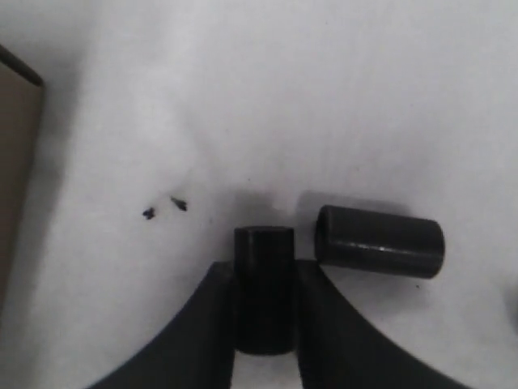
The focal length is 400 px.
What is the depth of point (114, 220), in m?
0.121
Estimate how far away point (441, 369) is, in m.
0.128
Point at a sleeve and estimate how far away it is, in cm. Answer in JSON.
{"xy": [264, 250], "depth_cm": 10.7}
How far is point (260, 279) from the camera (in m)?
0.107
